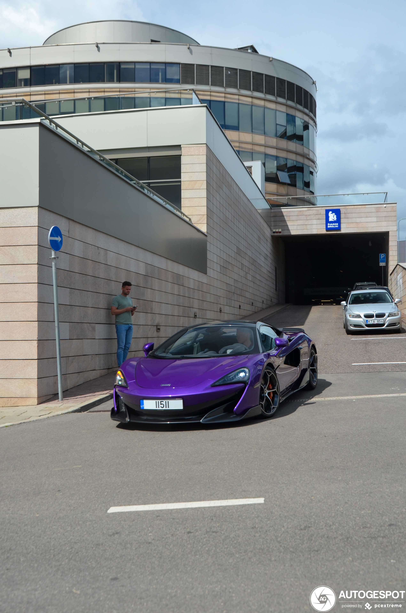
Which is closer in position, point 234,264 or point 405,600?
point 405,600

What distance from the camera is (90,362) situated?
1045 centimetres

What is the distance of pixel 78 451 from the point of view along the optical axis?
205 inches

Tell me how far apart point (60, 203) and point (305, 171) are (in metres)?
42.8

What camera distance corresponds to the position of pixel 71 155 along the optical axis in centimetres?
991

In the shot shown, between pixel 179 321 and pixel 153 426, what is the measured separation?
10.6m

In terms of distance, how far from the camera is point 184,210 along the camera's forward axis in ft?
65.2

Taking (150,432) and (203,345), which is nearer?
(150,432)

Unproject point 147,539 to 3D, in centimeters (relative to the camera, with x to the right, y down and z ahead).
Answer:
(-31, 131, 303)

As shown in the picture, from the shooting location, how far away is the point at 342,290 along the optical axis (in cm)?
7062

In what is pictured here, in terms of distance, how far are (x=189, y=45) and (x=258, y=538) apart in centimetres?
4495

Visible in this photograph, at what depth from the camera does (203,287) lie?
20.1m

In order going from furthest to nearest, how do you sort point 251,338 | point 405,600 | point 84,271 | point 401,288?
point 401,288, point 84,271, point 251,338, point 405,600

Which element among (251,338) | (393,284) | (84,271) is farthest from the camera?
(393,284)

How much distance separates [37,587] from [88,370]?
7.99 metres

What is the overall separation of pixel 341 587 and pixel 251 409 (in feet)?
12.1

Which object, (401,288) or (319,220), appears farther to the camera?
(319,220)

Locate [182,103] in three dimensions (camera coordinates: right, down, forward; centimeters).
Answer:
(-71, -717, 1895)

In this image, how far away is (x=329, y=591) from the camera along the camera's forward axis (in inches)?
92.9

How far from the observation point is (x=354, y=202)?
125 feet

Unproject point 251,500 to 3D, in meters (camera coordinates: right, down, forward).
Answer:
(0.32, 1.28, 3.55)

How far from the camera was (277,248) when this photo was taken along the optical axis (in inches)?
1778

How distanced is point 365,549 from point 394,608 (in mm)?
497
